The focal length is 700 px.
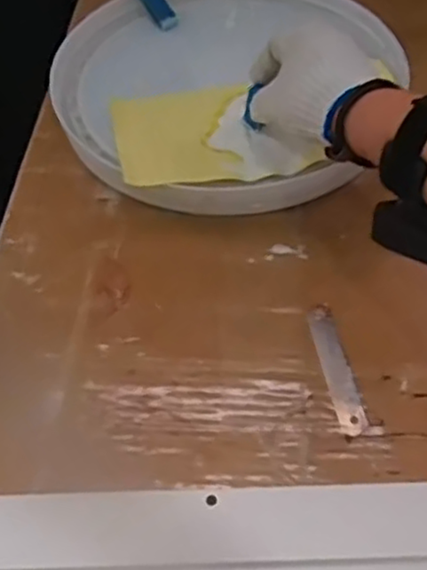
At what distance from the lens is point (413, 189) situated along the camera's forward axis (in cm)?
39.5

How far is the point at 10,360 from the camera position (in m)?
0.474

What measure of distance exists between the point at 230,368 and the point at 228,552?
0.401 feet

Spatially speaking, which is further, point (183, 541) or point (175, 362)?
point (175, 362)

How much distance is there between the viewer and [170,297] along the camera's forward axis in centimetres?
49.8

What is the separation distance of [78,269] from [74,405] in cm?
10.8

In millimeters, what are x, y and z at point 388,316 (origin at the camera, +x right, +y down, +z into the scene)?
(121, 22, 481)

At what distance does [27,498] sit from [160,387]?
105 millimetres

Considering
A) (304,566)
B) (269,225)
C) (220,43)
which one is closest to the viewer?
(304,566)

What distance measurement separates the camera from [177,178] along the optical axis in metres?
0.518

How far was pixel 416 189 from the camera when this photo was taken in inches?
15.47

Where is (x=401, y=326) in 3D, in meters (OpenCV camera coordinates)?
(0.129, 0.028, 0.476)

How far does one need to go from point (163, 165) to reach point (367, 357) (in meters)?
0.206

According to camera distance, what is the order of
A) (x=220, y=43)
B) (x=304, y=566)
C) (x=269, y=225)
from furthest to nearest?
1. (x=220, y=43)
2. (x=269, y=225)
3. (x=304, y=566)

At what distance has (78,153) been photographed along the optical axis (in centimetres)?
58.1

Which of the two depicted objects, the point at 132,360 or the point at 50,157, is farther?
the point at 50,157

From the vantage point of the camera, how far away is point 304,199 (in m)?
0.521

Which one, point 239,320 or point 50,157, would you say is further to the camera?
point 50,157

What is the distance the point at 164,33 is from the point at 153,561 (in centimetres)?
48.8

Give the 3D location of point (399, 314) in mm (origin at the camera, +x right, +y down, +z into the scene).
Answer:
(129, 21, 482)

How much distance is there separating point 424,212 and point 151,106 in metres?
0.277

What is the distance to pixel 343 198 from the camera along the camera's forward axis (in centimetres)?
54.6

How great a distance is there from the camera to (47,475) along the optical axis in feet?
1.369
